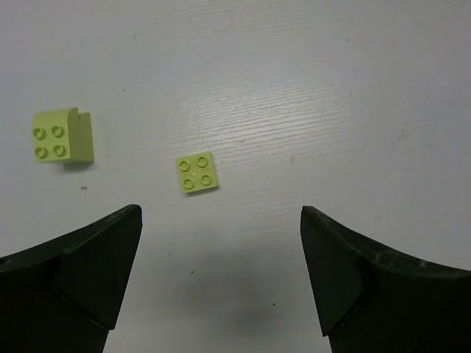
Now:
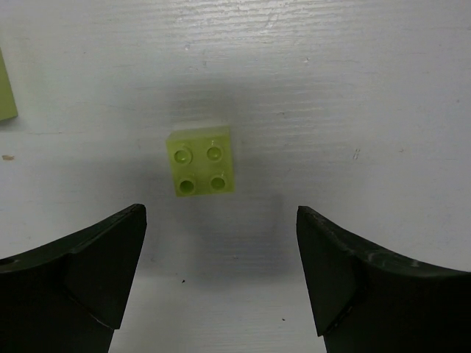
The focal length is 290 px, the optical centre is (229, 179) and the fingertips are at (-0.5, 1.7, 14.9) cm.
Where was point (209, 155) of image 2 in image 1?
[199, 163]
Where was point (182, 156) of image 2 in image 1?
[184, 165]
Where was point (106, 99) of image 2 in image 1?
[143, 146]
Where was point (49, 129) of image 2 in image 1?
[110, 167]
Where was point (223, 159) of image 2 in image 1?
[207, 163]
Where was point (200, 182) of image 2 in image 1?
[195, 179]
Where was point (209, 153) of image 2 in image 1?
[199, 161]
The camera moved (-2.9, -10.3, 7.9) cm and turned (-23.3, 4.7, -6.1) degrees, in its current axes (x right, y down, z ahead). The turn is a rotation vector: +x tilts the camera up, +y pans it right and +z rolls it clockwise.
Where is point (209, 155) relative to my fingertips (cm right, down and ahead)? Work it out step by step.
In image 1: (199, 163)
Lens distortion: small
Without the rotation = (199, 163) rotated by (23.3, -4.7, 6.1) degrees = (178, 29)
Parallax in y = 29 − 155 = -126 px
Pixels from centre = 29 − 179 = -150 px
Depth = (focal length × move down − pixels from centre × move ahead) / parallax = (290 × (-10.3) − (-150) × 7.9) / (-126) = (-2987 − (-1185)) / (-126) = -1802 / (-126) = 14.3 cm
Right of the camera = (x − centre x) × depth / focal length = (209 − 229) × 14.3 / 290 = -1.0 cm
Down from the camera = (y − centre y) × depth / focal length = (155 − 179) × 14.3 / 290 = -1.2 cm
From the fingertips = (right, down, depth) − fingertips = (-1.0, -1.2, 14.3) − (-0.5, 1.7, 14.9) = (-0.5, -2.9, -0.6) cm
Would closing now pinch that exact spot? no
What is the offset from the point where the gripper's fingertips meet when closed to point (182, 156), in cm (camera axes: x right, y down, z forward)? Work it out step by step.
In image 1: (184, 165)
Lens distortion: small
Without the rotation = (184, 165) rotated by (23.3, -4.7, 6.1) degrees = (161, 29)
Parallax in y = 29 − 156 = -127 px
Pixels from centre = 29 − 179 = -150 px
Depth = (focal length × move down − pixels from centre × move ahead) / parallax = (290 × (-10.3) − (-150) × 7.9) / (-127) = (-2987 − (-1185)) / (-127) = -1802 / (-127) = 14.2 cm
Right of the camera = (x − centre x) × depth / focal length = (182 − 229) × 14.2 / 290 = -2.3 cm
Down from the camera = (y − centre y) × depth / focal length = (156 − 179) × 14.2 / 290 = -1.1 cm
From the fingertips = (right, down, depth) − fingertips = (-2.3, -1.1, 14.2) − (-0.5, 1.7, 14.9) = (-1.8, -2.8, -0.7) cm
Would closing now pinch that exact spot? no
